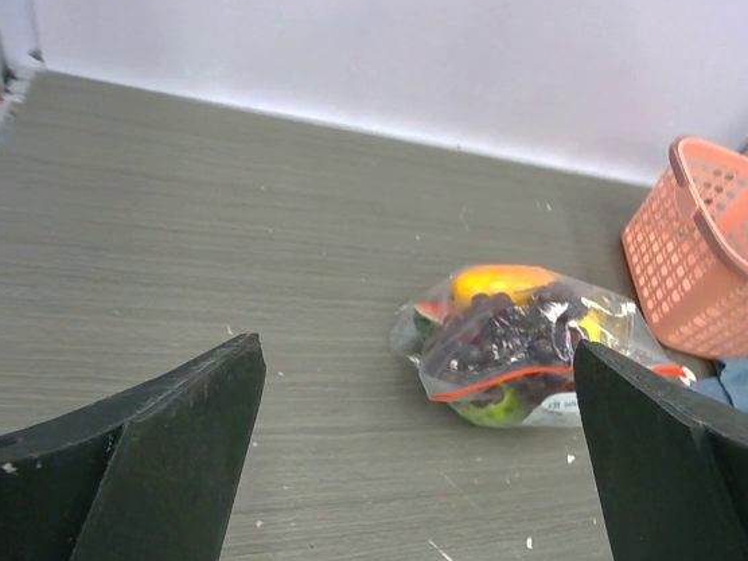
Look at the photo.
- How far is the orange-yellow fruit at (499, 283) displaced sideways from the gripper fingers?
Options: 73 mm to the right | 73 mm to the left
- 73 mm to the right
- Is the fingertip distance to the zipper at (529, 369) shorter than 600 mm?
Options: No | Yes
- Yes
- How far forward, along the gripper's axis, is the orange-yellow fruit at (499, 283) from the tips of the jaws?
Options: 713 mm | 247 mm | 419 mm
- 247 mm
